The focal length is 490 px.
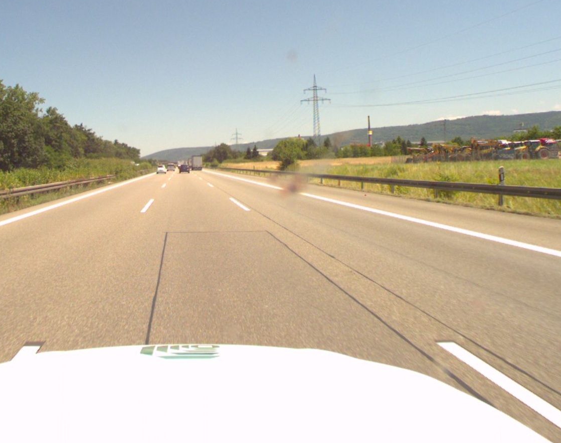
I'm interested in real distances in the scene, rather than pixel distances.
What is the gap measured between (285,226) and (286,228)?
0.30 m

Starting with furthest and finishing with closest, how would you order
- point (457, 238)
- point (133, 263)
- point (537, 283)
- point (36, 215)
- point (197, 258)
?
point (36, 215) → point (457, 238) → point (197, 258) → point (133, 263) → point (537, 283)

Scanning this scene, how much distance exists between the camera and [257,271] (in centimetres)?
712

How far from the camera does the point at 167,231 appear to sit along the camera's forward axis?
1115cm

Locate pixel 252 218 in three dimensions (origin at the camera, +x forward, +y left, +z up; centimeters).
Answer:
(1381, 91, 9)

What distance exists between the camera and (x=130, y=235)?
10.2 m

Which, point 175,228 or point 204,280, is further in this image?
point 175,228

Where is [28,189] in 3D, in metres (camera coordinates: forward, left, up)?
(18.52, 10.48, 1.21)

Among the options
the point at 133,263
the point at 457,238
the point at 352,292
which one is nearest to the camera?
the point at 352,292

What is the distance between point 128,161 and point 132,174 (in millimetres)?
2434

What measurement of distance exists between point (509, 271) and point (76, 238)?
7541 mm

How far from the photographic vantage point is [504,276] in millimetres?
7291

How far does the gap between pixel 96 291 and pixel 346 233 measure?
21.6 feet

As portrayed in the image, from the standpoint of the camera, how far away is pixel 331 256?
8.35 meters

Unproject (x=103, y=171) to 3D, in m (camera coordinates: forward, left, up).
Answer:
(37.96, 14.68, 3.95)

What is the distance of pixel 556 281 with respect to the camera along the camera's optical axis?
23.0 ft

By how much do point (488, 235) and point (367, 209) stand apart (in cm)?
551

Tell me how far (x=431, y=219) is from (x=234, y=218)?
16.6 feet

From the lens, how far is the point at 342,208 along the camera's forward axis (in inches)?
662

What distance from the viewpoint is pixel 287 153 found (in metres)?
62.8

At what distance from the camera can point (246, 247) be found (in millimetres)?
9011

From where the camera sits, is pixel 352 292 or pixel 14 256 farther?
pixel 14 256

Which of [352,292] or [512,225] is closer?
[352,292]
